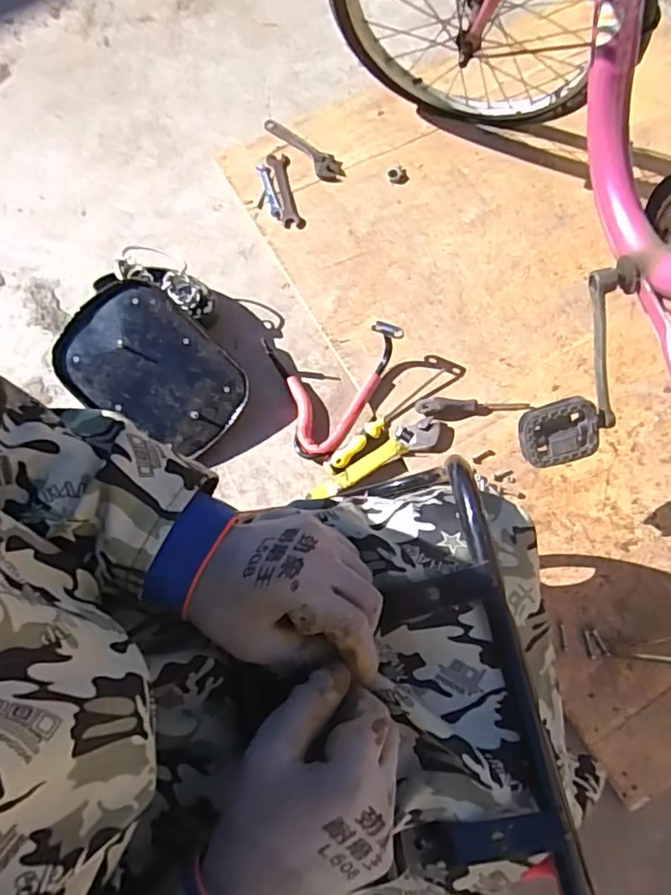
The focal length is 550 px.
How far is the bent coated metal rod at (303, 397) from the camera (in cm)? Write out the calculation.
Opposite edges: (271, 360), (402, 330)
Actual size across the line of sight ≈ 21.1 cm
Size in the image = √((402 − 271)² + (360 − 330)²) = 134 px
Depth = focal length × actual size ÷ size in the image = 550 × 21.1 ÷ 134 = 86.6 cm
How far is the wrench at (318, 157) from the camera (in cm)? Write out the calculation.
Opposite edges: (269, 119), (341, 180)
Actual size across the line of sight ≈ 18.1 cm
Size in the image = √((341 − 269)² + (180 − 119)²) = 94 px
Depth = focal length × actual size ÷ size in the image = 550 × 18.1 ÷ 94 = 105.9 cm
